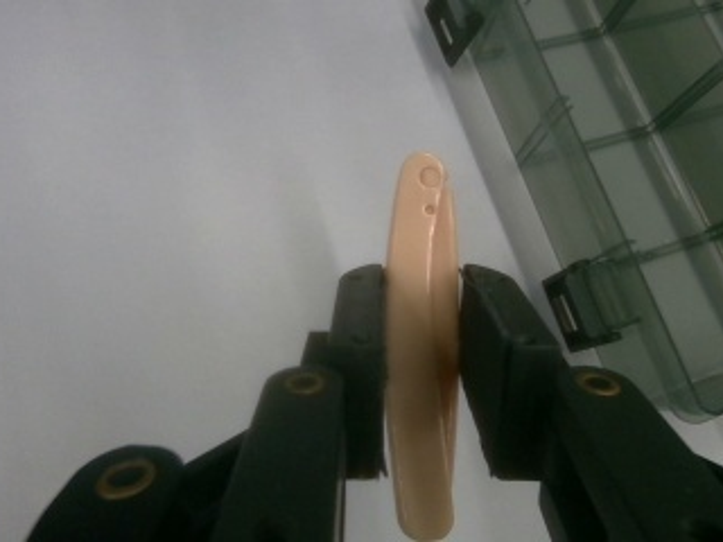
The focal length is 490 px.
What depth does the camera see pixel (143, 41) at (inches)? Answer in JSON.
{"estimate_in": 7.5}
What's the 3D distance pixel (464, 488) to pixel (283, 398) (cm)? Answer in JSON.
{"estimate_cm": 11.5}
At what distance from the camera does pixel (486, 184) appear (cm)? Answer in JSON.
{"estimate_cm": 18.5}
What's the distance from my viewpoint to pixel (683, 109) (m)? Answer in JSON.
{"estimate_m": 0.178}
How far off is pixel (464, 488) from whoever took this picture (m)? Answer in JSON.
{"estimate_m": 0.157}
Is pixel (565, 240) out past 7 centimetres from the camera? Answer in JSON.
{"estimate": true}
